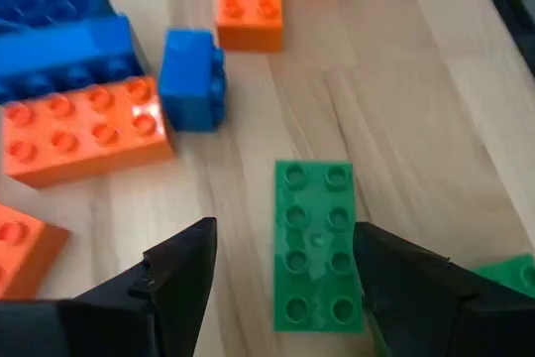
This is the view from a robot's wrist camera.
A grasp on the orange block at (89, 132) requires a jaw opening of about 35 mm.
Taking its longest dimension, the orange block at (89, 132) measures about 61 mm.
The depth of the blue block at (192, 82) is 124 mm.
